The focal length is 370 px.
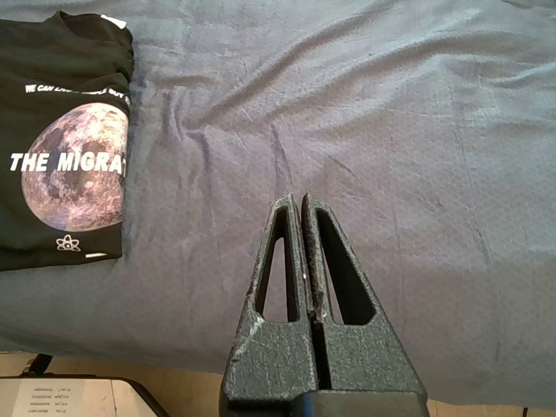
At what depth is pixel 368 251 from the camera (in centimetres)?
34.7

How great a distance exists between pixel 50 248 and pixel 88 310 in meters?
0.067

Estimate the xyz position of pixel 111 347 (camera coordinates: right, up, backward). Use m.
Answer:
(-0.163, -0.136, -0.357)

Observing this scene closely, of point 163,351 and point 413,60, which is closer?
point 163,351

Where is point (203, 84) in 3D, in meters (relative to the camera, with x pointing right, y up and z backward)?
(-0.089, 0.148, -0.440)

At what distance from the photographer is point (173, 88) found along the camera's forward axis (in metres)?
0.436

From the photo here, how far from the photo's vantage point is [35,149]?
0.359 metres

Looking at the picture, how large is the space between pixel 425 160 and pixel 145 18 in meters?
0.408

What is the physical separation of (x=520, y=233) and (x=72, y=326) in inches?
17.25

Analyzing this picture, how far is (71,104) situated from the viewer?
0.375m

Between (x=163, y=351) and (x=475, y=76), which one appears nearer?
(x=163, y=351)

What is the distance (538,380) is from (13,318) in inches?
19.47

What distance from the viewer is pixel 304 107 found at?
0.425 m

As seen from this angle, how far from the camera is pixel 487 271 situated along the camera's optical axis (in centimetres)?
34.4

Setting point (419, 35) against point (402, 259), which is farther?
point (419, 35)

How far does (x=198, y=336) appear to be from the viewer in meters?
0.337

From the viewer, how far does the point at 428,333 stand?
0.328 m

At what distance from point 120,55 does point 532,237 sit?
0.469 m

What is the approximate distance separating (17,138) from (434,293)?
0.427 metres

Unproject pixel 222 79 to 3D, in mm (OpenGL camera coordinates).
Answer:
(-67, 155, -446)

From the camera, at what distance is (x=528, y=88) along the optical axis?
17.79 inches
